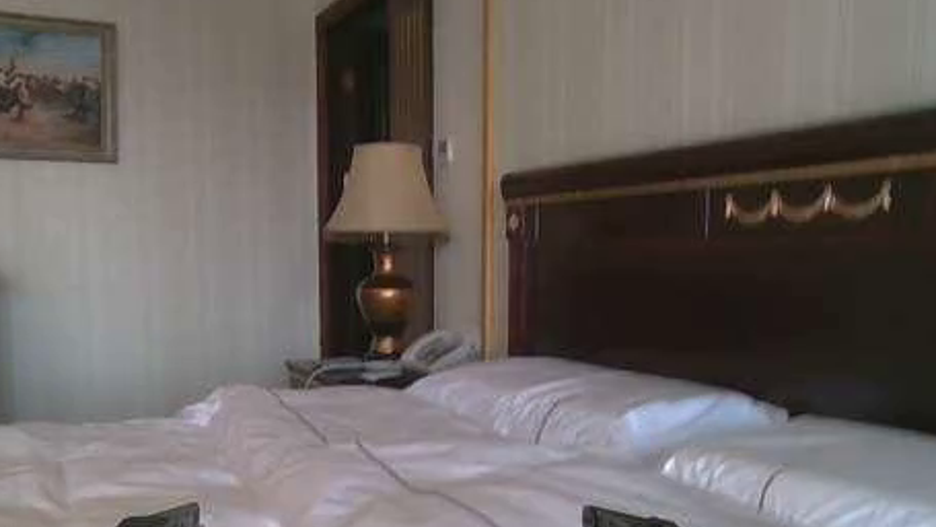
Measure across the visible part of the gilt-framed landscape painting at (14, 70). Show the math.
Physical size ~ 60.8 cm
Edges: (11, 158), (17, 16)
Size in the image = sqrt((17 - 11)**2 + (158 - 16)**2) = 142 px
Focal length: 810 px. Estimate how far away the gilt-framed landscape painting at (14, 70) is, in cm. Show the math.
Depth = focal length * physical size / size in the image = 810 * 60.8 / 142 = 346.8 cm
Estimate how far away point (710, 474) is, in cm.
115.9
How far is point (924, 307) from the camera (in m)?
1.309
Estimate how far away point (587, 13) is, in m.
2.109
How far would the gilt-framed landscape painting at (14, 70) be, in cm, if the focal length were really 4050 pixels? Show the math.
Depth = focal length * physical size / size in the image = 4050 * 60.8 / 142 = 1734.1 cm
